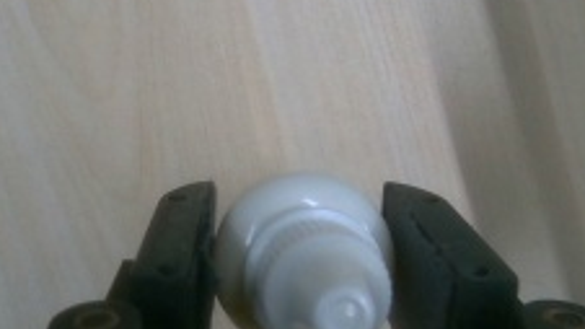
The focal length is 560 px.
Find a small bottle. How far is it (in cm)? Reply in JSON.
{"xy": [304, 260], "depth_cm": 8.0}
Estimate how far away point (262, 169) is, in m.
0.163
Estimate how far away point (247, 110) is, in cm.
16.2
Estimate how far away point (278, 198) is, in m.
0.091
